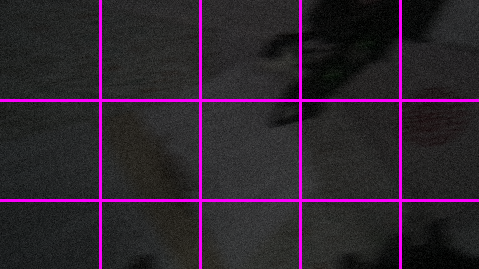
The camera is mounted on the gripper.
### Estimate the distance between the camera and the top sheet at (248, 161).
Around 41.3 cm.

